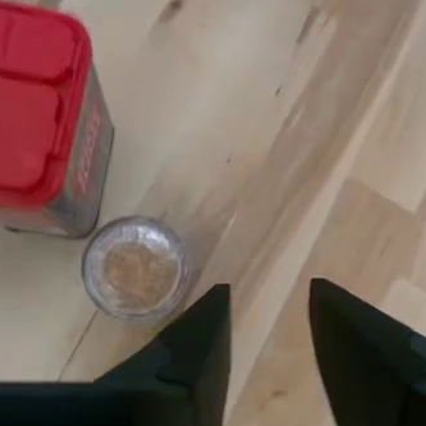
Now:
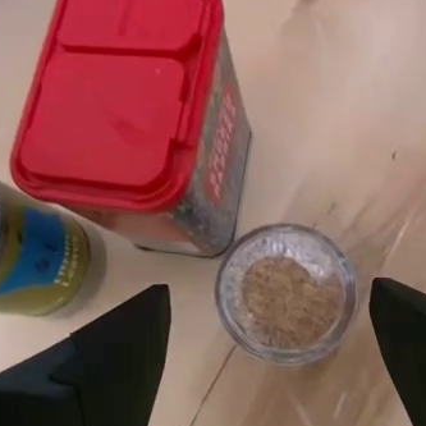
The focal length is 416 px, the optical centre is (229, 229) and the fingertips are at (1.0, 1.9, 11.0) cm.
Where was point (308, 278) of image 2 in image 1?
[154, 258]
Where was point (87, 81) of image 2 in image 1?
out of view
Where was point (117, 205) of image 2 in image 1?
out of view
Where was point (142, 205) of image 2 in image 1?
[22, 202]
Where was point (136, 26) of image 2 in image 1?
[15, 52]
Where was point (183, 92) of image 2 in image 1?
[57, 114]
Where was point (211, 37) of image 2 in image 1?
[81, 71]
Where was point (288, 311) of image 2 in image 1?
[138, 282]
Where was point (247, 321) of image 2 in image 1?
[107, 291]
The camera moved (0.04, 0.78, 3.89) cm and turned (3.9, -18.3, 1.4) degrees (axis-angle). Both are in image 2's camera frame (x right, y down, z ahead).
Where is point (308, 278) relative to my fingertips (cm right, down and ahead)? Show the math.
Same point in image 1: (154, 258)
Lens distortion: small
With the camera's turn undone = (154, 258) rotated by (-3.9, 18.3, -1.4) degrees = (289, 287)
Parallax in x = 289 - 308 = -19 px
Pixels from centre = 289 - 229 = 60 px
Depth = (focal length · move right - pixels from centre · move ahead) / parallax = (416 · 0.04 - 60 · 3.89) / (-19) = (16.64 - 233.4) / (-19) = -216.76 / (-19) = 11.4 cm
Right of the camera = (x - centre x) · depth / focal length = (308 - 229) · 11.4 / 416 = 2.2 cm
Down from the camera = (y - centre y) · depth / focal length = (278 - 229) · 11.4 / 416 = 1.3 cm
Offset = (right, down, depth) - fingertips = (2.2, 1.3, 11.4) - (1.0, 1.9, 11.0) = (1.2, -0.6, 0.4) cm
If I closed now, would that point be between the fingertips? maybe
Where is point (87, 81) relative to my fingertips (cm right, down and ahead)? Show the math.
Same point in image 1: out of view, so can't triangulate
Depth ≈ 10.2 cm
Right of the camera = (x - centre x) · depth / focal length = (87 - 229) · 10.2 / 416 = -3.5 cm
Down from the camera = (y - centre y) · depth / focal length = (81 - 229) · 10.2 / 416 = -3.6 cm
Offset = (right, down, depth) - fingertips = (-3.5, -3.6, 10.2) - (1.0, 1.9, 11.0) = (-4.5, -5.5, -0.8) cm
If I closed now, would that point be between the fingertips? no
